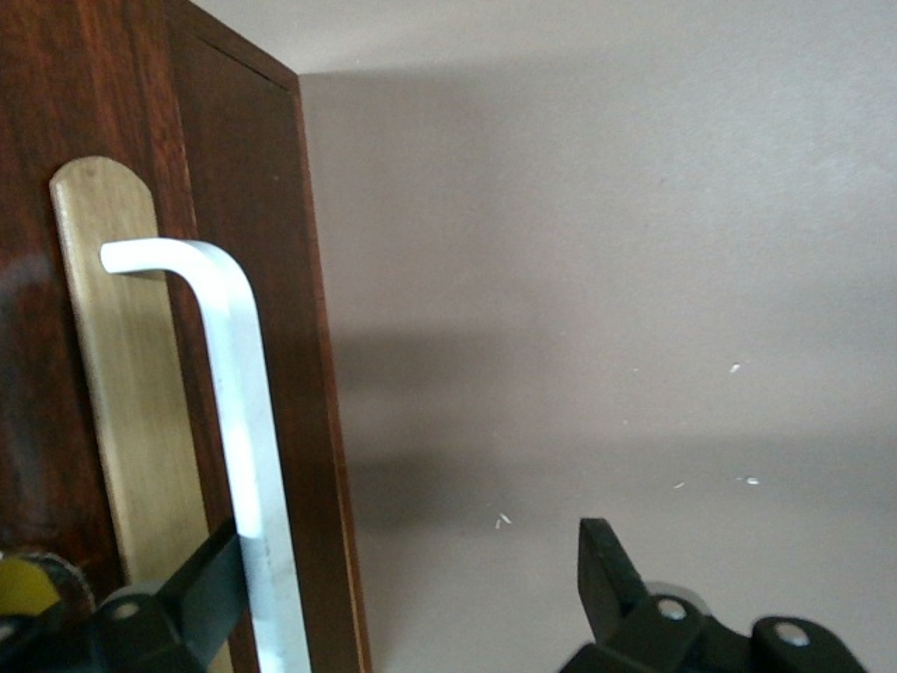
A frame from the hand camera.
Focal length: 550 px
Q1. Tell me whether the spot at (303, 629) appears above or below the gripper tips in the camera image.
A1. below

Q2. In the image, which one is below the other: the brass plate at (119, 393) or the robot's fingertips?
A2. the robot's fingertips

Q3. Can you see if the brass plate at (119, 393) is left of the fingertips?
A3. yes

